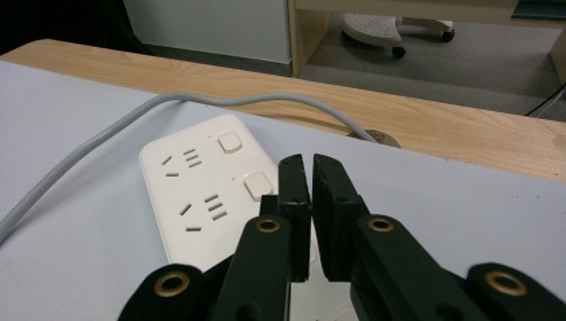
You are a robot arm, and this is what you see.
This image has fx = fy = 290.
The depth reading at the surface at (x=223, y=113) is 255 mm.
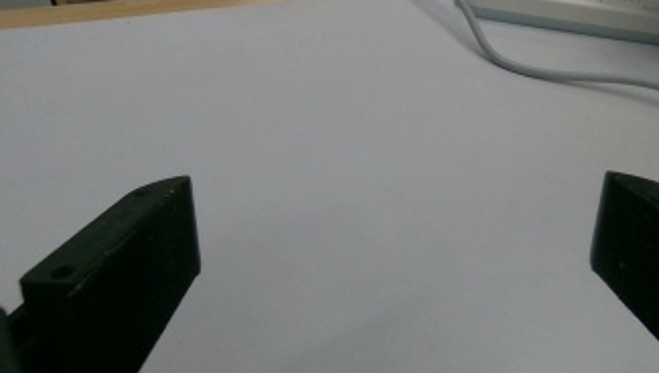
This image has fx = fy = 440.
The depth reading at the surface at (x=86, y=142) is 243 mm.
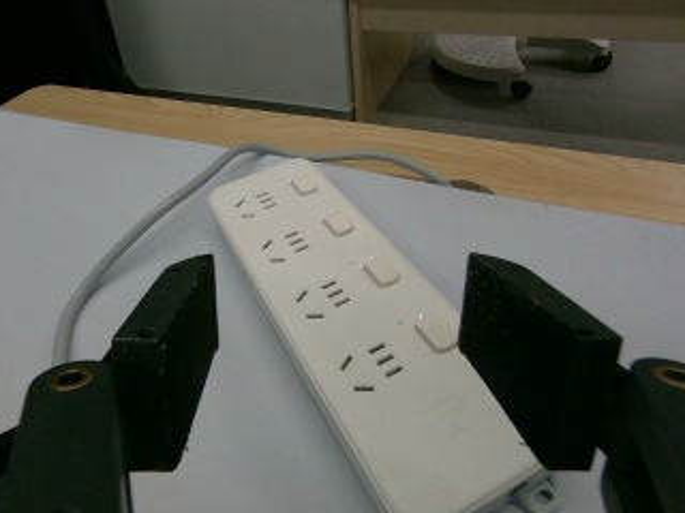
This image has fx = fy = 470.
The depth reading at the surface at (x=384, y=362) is 193 mm.
